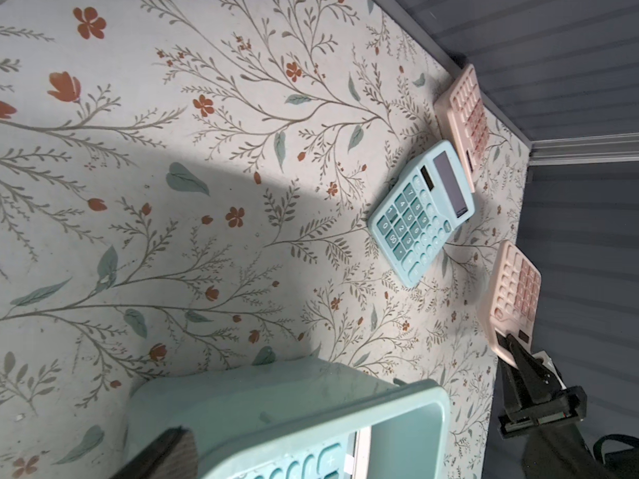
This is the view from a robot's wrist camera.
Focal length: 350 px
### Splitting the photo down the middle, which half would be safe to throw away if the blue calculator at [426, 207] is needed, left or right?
Left

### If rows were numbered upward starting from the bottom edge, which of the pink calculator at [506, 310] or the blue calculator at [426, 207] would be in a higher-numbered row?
The blue calculator

